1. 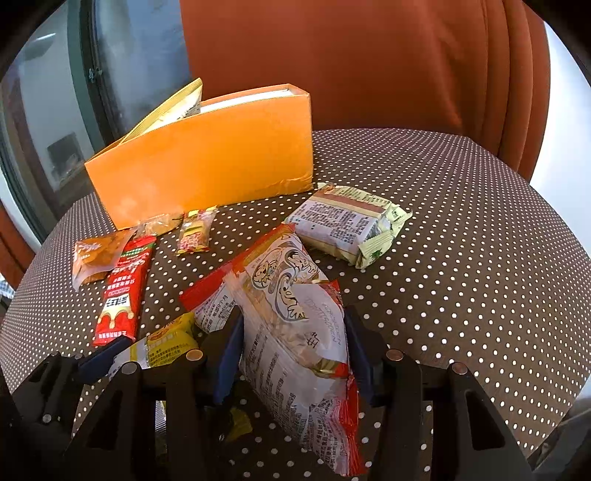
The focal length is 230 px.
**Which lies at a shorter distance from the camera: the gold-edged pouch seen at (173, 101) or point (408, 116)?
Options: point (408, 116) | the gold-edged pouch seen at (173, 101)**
the gold-edged pouch seen at (173, 101)

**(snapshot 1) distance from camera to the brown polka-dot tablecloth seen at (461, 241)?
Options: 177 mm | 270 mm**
177 mm

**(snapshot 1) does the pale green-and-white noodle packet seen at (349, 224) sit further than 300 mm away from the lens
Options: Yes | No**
No

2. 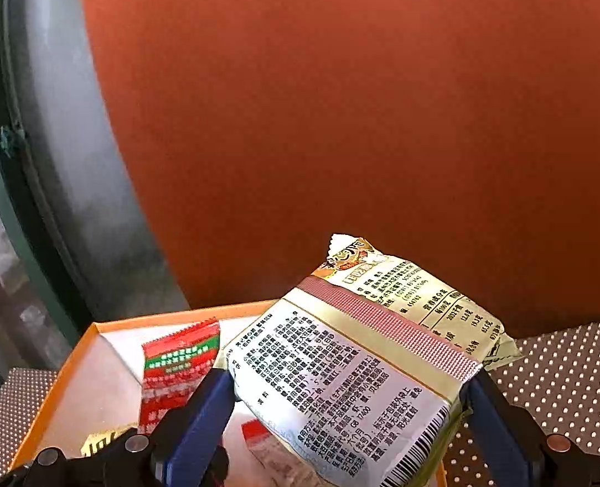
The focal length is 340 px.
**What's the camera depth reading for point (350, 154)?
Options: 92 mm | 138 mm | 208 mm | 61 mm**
208 mm

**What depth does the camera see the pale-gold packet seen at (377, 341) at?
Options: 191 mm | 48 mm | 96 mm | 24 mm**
96 mm

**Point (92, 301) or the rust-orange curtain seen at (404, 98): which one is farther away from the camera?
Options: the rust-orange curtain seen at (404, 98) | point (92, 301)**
point (92, 301)

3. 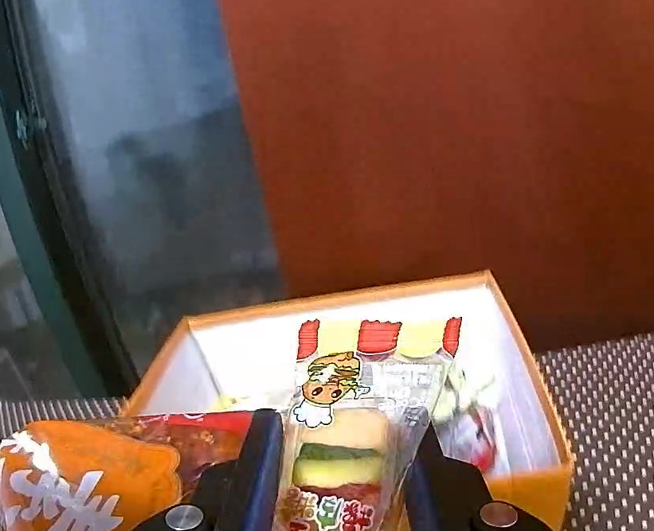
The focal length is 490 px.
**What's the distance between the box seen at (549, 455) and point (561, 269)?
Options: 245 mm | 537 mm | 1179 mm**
245 mm

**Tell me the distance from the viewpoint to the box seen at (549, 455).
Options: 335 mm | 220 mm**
220 mm

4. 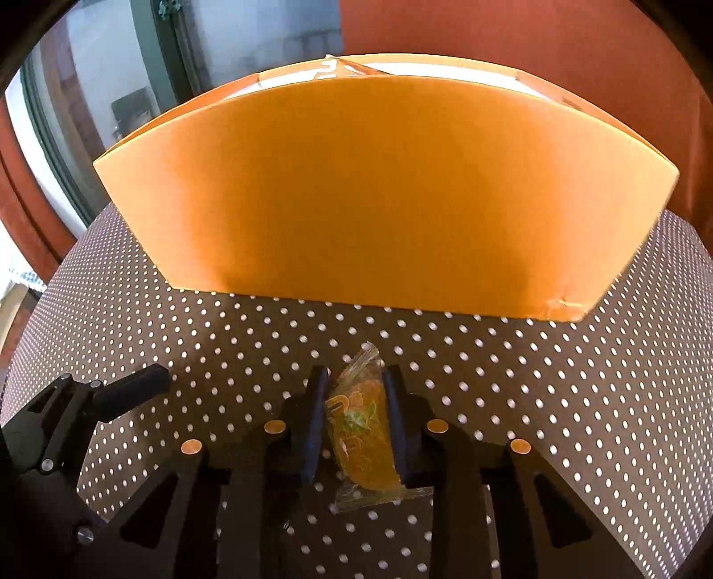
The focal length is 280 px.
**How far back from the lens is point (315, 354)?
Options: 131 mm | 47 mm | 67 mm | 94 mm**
131 mm

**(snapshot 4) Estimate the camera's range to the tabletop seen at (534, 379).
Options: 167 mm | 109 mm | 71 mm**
109 mm

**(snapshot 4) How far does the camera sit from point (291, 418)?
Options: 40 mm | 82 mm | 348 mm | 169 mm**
82 mm

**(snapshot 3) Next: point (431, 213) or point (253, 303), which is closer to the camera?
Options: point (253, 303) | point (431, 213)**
point (431, 213)

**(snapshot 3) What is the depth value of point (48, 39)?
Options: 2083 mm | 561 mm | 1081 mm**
561 mm

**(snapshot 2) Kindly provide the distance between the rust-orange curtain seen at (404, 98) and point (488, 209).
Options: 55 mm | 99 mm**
99 mm

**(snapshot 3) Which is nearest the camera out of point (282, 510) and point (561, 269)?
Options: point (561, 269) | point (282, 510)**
point (282, 510)

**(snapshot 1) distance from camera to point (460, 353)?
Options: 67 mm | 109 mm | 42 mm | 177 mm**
109 mm

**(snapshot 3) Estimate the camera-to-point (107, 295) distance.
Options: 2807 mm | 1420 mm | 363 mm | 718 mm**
718 mm

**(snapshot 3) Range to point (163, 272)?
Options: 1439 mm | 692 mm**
692 mm

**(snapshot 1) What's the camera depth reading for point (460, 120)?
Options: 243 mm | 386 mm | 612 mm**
386 mm

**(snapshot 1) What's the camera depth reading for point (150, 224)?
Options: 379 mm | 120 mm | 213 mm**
213 mm

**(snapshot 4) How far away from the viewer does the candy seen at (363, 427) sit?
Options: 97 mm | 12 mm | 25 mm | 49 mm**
97 mm

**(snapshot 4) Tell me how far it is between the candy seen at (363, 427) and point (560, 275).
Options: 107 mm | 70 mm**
107 mm

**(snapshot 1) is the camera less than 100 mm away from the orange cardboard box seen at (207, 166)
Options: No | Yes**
No

